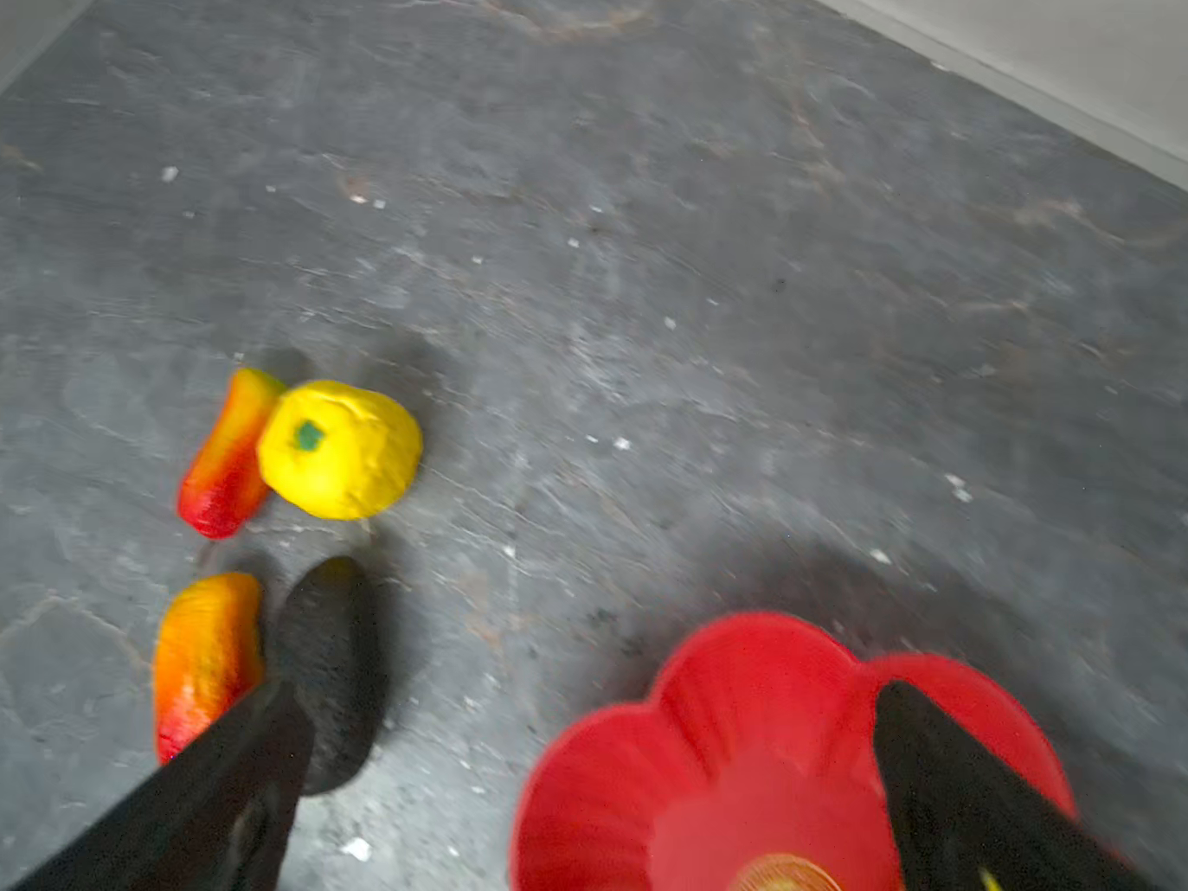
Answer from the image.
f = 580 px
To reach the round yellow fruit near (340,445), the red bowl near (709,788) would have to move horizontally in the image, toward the left.
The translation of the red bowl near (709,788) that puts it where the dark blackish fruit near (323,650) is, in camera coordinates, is 17.2 cm to the left, 6.0 cm up and 0.4 cm back.
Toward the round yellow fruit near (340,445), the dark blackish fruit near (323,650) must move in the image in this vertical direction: up.
